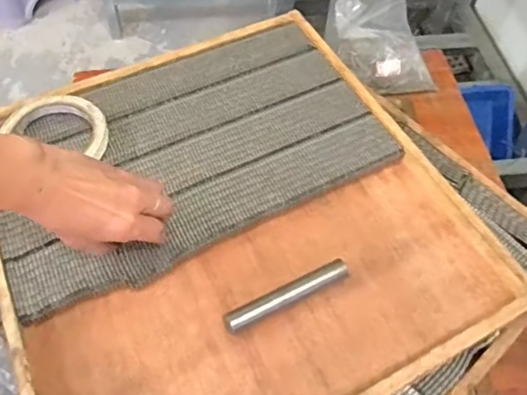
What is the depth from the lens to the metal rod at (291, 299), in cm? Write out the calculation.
Opposite edges: (225, 327), (347, 266)
True size across the line of sight ≈ 11.3 cm
Apparent size = √((347 − 225)² + (327 − 266)²) = 136 px
Focal length ≈ 550 px
Depth = focal length × true size ÷ apparent size = 550 × 11.3 ÷ 136 = 45.7 cm
